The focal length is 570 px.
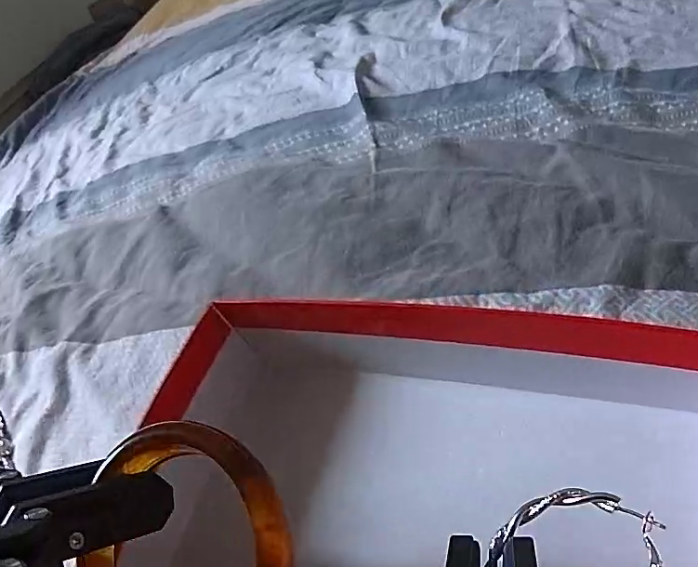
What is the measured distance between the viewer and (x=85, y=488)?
0.143 m

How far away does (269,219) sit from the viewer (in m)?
0.346

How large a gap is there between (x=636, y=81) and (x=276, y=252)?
265 millimetres

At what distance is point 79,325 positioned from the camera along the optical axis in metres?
0.357

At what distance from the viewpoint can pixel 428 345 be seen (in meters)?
0.185

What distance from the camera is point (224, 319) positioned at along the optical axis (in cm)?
22.6

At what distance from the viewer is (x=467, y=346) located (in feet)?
0.582

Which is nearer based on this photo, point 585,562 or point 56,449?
point 585,562

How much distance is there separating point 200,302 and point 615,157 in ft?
0.764

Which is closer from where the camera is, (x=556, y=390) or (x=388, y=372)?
(x=556, y=390)

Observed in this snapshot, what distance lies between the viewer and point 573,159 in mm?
284

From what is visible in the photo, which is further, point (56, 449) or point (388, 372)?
point (56, 449)

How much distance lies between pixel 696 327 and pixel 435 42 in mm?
431

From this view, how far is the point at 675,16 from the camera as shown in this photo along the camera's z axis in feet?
1.468

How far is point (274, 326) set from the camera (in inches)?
8.39

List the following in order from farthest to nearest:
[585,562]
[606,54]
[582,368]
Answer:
[606,54] → [582,368] → [585,562]

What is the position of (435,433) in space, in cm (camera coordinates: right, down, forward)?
(2.8, 5.0, 18.5)

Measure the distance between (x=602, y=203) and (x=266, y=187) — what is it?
22.3 cm

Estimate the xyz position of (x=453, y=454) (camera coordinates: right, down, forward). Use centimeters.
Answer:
(3.3, 5.5, 17.8)

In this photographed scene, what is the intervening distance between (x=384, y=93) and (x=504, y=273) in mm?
269

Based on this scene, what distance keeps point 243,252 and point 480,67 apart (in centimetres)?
24.6

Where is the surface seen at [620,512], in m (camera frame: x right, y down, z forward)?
(0.077, 0.065, 0.142)

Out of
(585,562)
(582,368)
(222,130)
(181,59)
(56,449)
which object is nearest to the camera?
(585,562)
